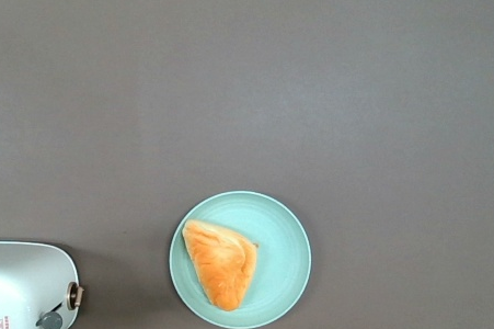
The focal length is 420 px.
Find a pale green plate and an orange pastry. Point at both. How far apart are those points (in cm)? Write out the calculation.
Pale green plate: at (257, 216), depth ≈ 60.3 cm
Orange pastry: at (223, 257), depth ≈ 58.1 cm
Gap across the image ≈ 7.4 cm
Depth gap = 60.3 - 58.1 = 2.2 cm
Total distance = √(gap across the image² + depth gap²) = √(7.4² + 2.2²) = 7.7 cm
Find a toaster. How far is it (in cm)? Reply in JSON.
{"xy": [23, 284], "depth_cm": 47.7}
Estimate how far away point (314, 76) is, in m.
0.584
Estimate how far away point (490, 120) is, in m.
0.588
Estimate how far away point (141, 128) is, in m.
0.597
